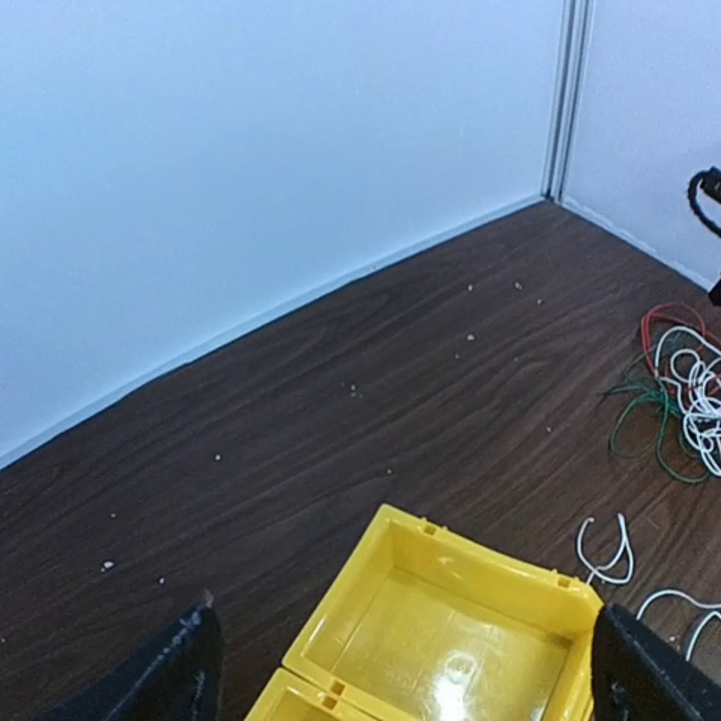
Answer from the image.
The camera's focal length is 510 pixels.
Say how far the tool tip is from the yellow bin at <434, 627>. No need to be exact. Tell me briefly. Roughly 264 mm.
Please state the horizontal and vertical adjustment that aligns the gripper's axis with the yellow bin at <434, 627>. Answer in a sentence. It's 21 mm to the right and 208 mm down in the gripper's frame.
